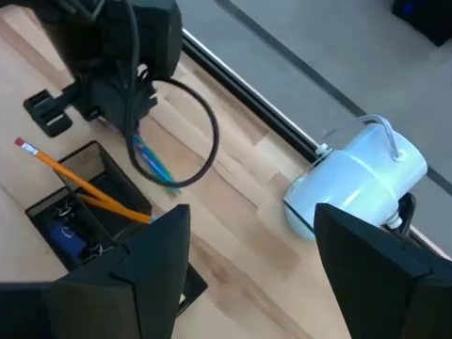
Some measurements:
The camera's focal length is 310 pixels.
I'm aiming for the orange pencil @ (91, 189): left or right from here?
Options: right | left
left
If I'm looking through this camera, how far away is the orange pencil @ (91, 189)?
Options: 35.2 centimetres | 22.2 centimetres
35.2 centimetres
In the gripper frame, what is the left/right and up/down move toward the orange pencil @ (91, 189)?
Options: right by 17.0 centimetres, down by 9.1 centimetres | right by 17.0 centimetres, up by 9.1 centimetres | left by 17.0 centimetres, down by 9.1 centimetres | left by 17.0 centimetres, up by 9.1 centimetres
left by 17.0 centimetres, down by 9.1 centimetres
